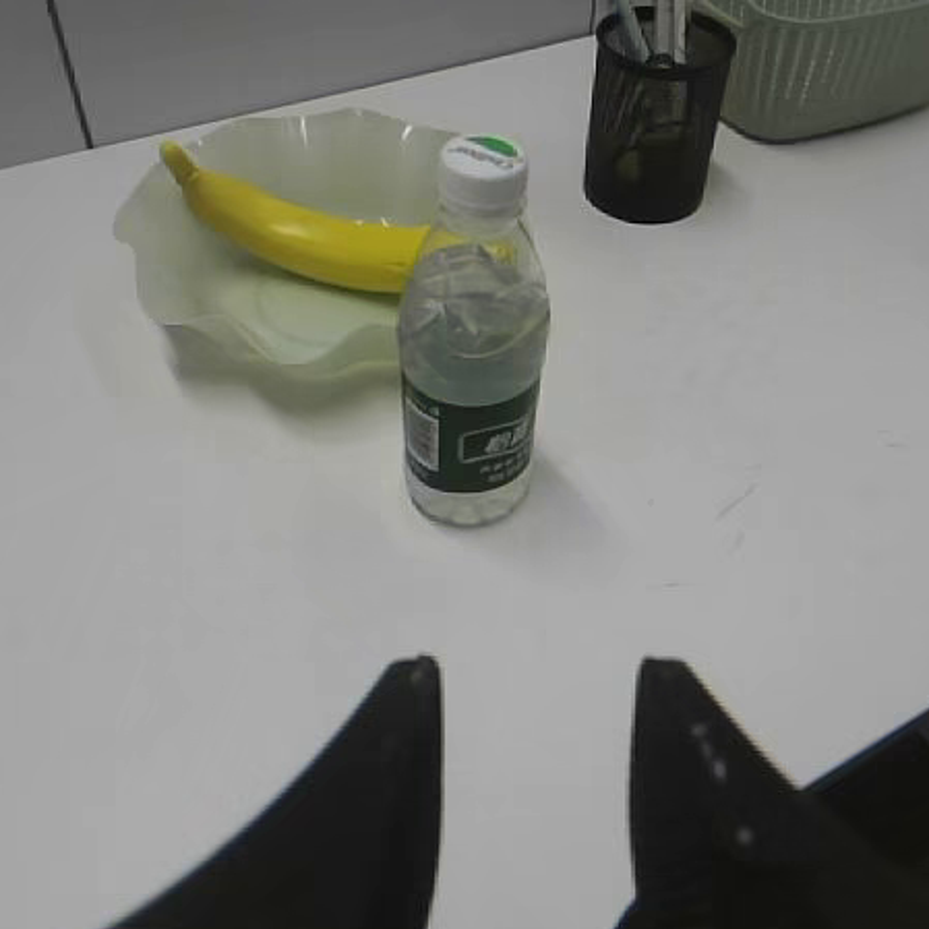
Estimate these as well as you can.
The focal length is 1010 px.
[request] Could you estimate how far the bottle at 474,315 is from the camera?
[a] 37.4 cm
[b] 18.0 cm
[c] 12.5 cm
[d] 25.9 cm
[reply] a
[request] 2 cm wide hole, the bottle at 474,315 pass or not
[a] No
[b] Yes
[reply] a
